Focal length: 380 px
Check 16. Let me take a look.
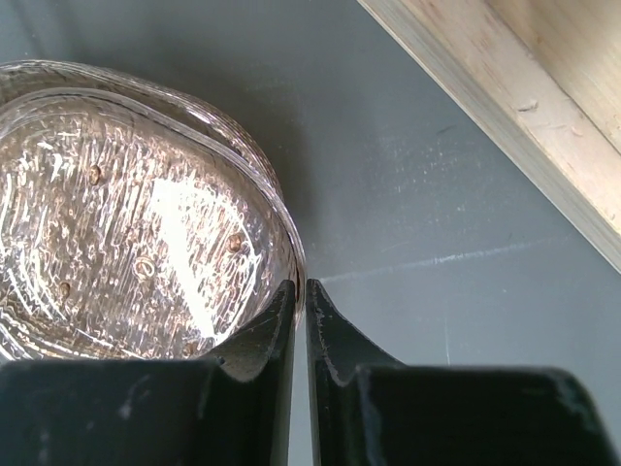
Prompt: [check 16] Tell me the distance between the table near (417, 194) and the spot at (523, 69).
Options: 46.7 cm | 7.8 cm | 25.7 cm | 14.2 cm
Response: 7.8 cm

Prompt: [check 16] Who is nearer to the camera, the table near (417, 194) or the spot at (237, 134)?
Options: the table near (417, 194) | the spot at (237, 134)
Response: the spot at (237, 134)

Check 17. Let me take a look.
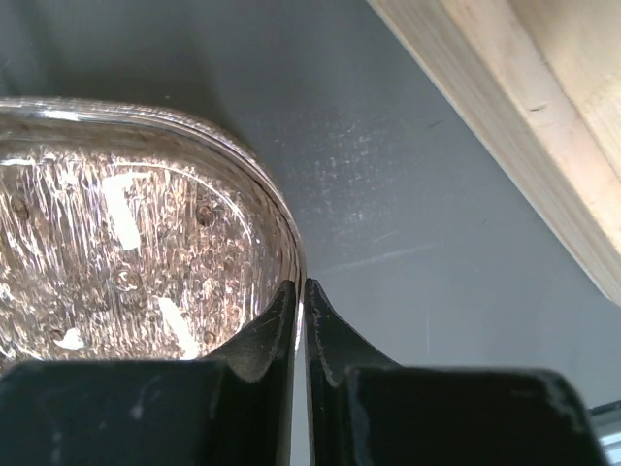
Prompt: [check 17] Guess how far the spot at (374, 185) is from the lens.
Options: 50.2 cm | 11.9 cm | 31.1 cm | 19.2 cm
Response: 19.2 cm

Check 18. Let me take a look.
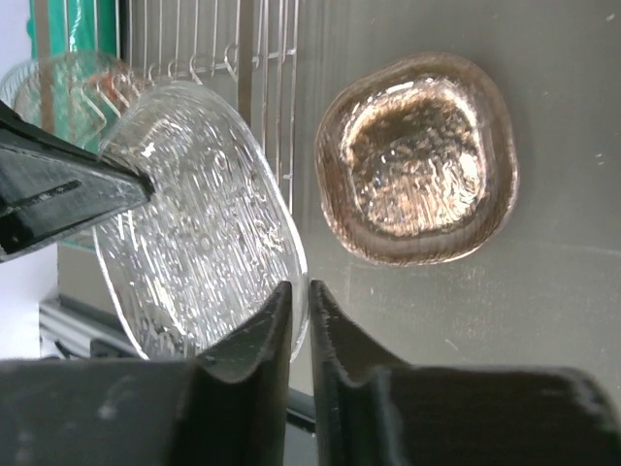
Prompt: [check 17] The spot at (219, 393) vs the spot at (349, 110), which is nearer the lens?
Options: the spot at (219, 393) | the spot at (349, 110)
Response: the spot at (219, 393)

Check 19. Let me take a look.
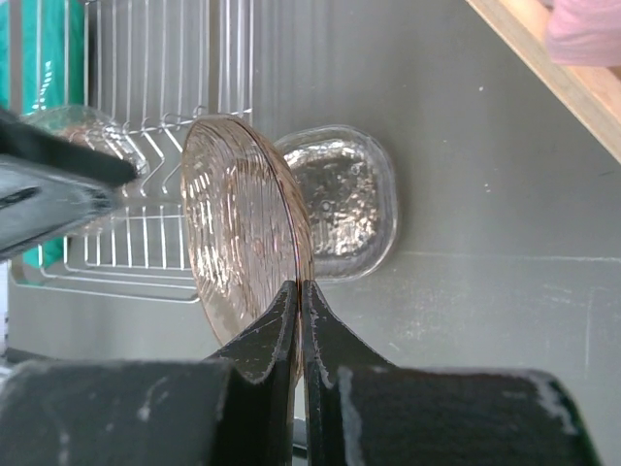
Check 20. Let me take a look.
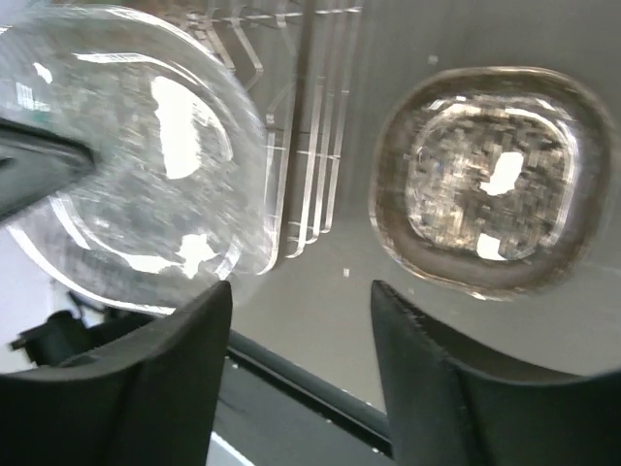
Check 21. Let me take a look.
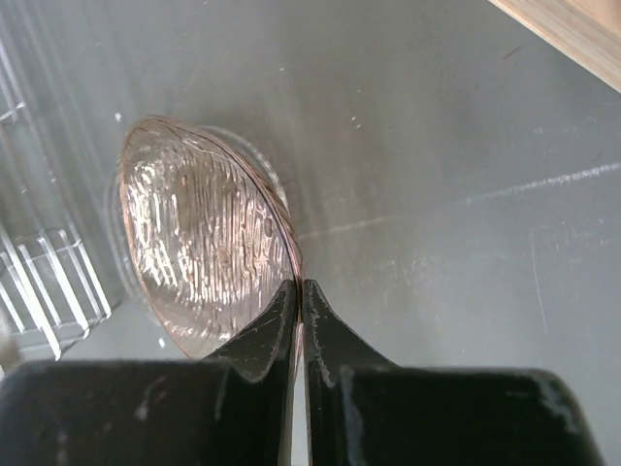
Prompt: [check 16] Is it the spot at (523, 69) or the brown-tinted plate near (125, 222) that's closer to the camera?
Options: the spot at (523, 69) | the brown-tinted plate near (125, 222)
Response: the spot at (523, 69)

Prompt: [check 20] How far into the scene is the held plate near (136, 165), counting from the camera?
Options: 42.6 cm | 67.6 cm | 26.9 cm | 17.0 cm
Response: 17.0 cm

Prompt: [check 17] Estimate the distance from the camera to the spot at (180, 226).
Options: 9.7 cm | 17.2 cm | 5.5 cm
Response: 17.2 cm

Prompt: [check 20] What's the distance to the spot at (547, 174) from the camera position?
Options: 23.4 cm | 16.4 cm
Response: 23.4 cm

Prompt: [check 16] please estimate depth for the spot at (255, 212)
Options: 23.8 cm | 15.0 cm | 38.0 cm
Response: 15.0 cm

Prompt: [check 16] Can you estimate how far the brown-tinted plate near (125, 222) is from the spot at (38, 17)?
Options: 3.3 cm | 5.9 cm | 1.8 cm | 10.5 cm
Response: 10.5 cm

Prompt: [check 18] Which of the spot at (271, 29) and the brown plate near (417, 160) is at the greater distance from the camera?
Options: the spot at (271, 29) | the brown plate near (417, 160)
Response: the spot at (271, 29)

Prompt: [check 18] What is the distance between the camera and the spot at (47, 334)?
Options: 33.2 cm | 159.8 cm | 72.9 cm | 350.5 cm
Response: 72.9 cm

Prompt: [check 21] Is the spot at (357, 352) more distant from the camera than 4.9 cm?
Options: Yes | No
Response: Yes

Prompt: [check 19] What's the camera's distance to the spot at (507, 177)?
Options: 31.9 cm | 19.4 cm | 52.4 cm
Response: 31.9 cm

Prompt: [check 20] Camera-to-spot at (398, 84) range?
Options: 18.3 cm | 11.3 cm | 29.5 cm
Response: 29.5 cm

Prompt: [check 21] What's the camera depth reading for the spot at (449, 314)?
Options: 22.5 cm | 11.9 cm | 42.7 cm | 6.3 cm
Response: 22.5 cm

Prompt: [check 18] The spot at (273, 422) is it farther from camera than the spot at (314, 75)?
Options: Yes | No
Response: No

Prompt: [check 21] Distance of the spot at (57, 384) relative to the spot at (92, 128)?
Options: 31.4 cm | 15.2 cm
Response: 31.4 cm

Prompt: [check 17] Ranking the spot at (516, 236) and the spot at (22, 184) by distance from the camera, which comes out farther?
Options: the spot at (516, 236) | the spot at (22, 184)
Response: the spot at (516, 236)

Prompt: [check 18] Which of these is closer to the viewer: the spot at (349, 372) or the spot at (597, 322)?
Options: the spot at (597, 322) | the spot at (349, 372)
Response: the spot at (349, 372)

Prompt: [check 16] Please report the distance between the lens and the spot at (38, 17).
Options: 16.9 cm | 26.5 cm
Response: 16.9 cm

